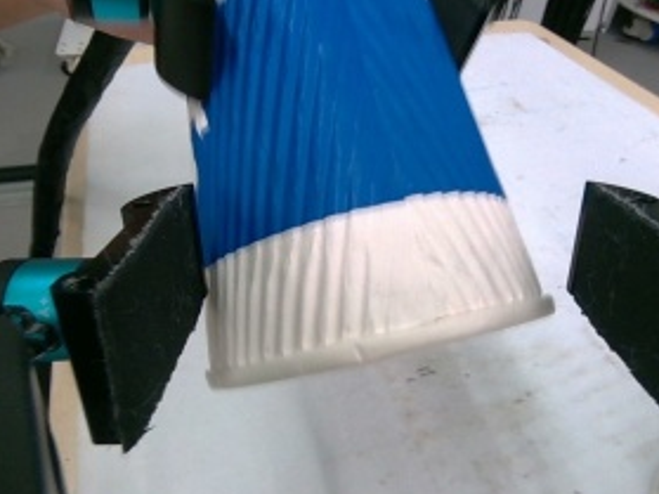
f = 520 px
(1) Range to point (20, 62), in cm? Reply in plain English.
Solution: The z-distance from the camera to point (20, 62) is 198.6 cm.
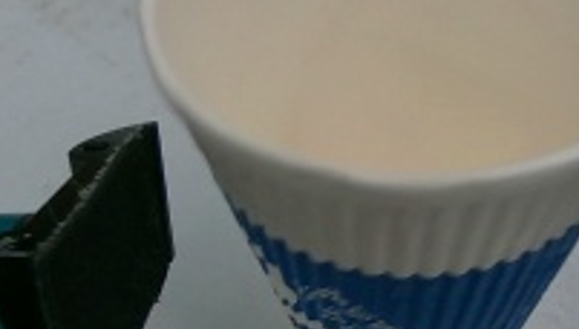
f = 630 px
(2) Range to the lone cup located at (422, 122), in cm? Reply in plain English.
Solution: The z-distance from the camera to the lone cup located at (422, 122) is 11.5 cm.
